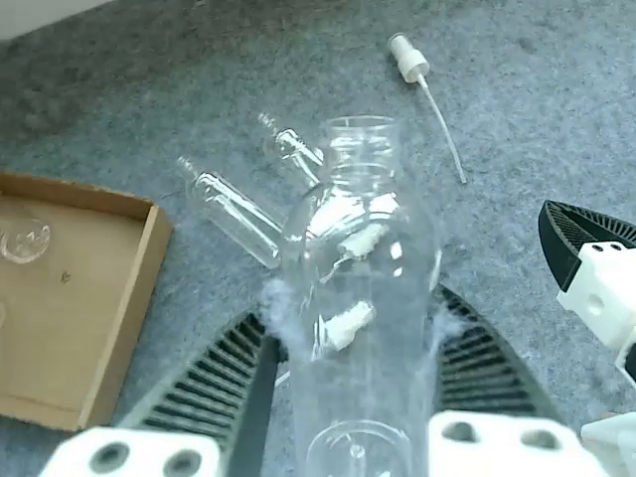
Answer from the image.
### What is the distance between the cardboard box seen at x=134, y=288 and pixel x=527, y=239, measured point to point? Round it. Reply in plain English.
Roughly 29 centimeters in a straight line.

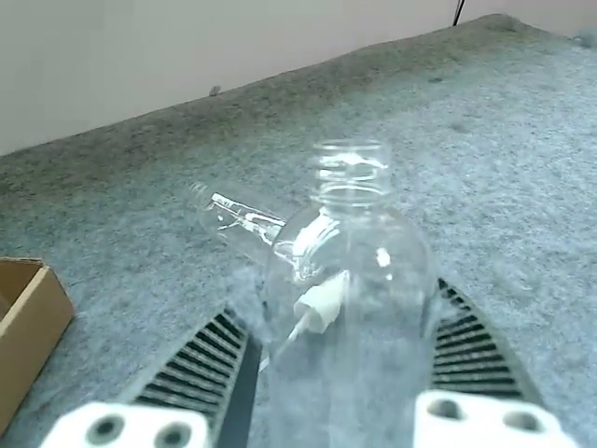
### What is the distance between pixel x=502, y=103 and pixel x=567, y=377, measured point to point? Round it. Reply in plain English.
Roughly 30 centimeters in a straight line.

